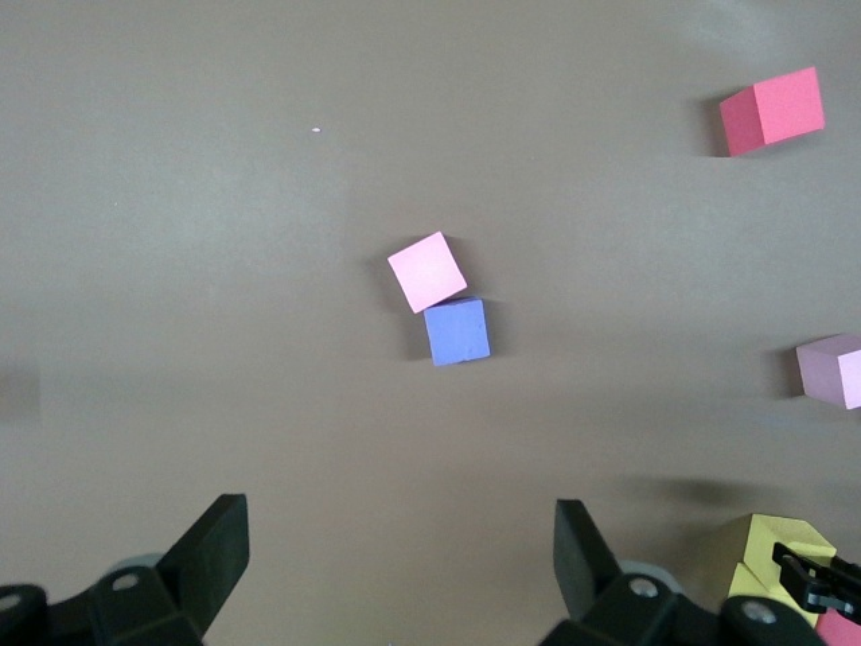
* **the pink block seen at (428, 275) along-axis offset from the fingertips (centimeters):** 37
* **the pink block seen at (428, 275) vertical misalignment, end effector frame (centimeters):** 8 up
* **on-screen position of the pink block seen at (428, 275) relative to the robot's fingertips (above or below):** above
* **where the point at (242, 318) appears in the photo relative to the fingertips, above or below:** above
